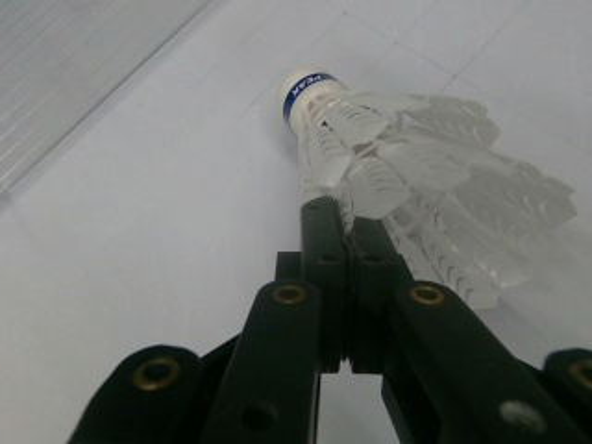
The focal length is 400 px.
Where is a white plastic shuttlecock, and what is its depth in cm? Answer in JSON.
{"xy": [470, 208], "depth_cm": 11.4}
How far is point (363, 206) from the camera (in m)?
0.10
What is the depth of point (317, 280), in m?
0.08
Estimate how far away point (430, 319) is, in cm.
6.6
